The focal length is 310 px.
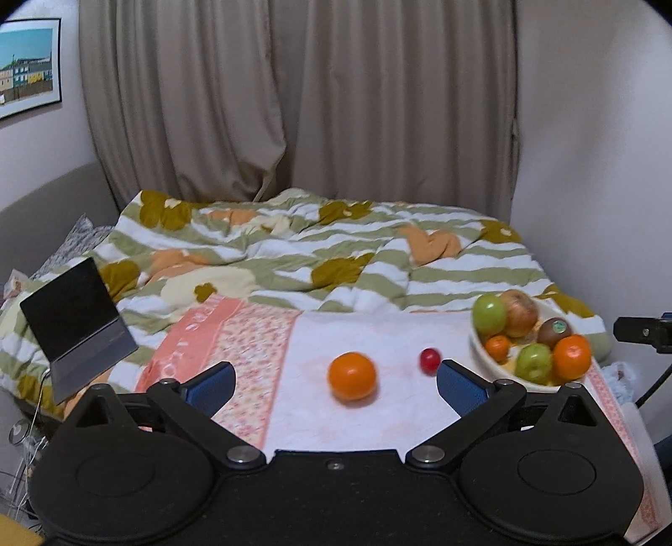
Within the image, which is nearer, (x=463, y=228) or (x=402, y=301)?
(x=402, y=301)

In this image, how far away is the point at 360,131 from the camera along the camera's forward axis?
1316 mm

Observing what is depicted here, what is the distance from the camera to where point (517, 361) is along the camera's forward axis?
35.2 centimetres

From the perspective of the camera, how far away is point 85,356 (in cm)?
65.0

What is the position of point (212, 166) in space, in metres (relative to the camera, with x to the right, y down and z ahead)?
(-0.577, -0.589, 1.300)

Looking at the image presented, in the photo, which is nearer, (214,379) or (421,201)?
(214,379)

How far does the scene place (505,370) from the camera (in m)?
0.372

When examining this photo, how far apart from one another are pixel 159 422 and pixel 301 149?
146.0cm

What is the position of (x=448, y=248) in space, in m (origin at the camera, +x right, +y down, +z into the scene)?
(0.377, -0.147, 1.006)

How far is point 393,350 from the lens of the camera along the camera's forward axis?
0.425m

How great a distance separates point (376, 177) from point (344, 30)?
756 millimetres

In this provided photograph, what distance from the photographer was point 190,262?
937mm

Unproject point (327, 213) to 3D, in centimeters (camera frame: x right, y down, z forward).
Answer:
(-3.8, -32.1, 125.2)

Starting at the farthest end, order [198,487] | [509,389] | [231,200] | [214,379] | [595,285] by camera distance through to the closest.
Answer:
[231,200] → [595,285] → [214,379] → [509,389] → [198,487]

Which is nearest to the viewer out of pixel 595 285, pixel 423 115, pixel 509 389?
pixel 509 389

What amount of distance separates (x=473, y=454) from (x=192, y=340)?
0.448 metres

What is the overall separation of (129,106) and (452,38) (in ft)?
5.178

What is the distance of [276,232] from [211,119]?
65.5cm

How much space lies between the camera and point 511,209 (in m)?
1.330

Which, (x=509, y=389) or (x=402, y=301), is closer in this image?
(x=509, y=389)

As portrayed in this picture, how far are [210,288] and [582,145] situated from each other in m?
1.300

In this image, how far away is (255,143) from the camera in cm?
124.1

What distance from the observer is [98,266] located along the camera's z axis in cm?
87.6
